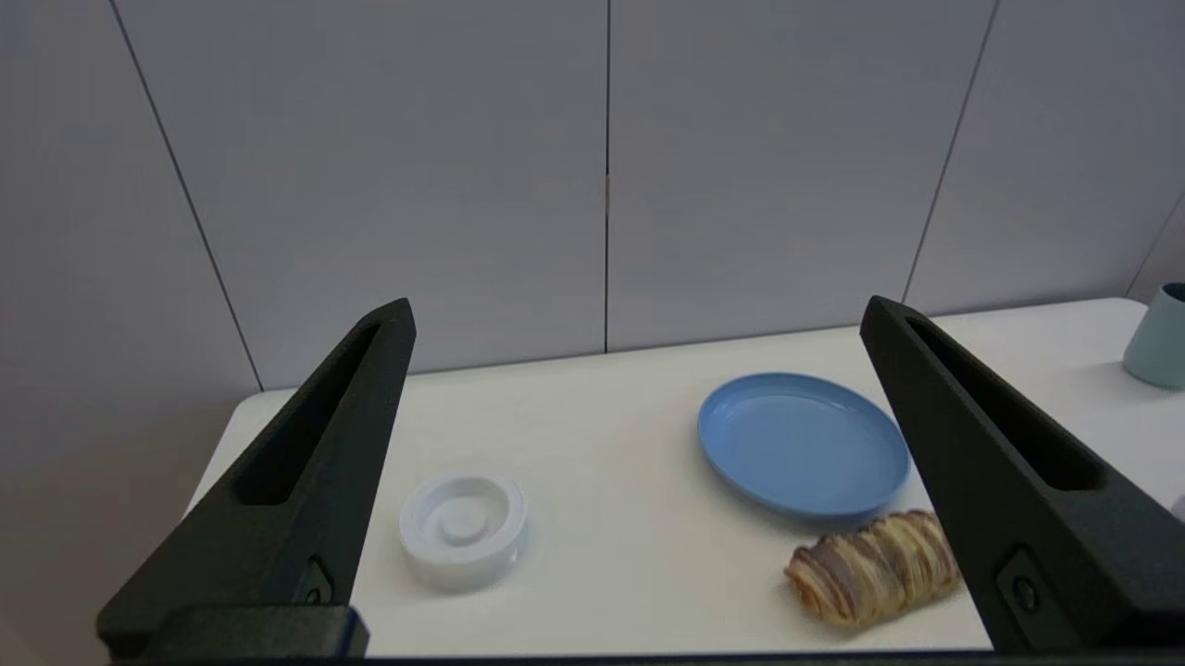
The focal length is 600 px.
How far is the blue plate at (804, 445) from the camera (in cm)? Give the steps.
Physical span ≈ 19.6 cm
Edge pixels: (700, 411), (904, 480)
Apparent span = √((904 - 700)² + (480 - 411)²) = 215 px
Depth = focal length · physical span / apparent span = 600 · 19.6 / 215 = 54.7 cm
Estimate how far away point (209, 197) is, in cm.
55.1
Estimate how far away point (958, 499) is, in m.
0.091
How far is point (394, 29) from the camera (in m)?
0.508
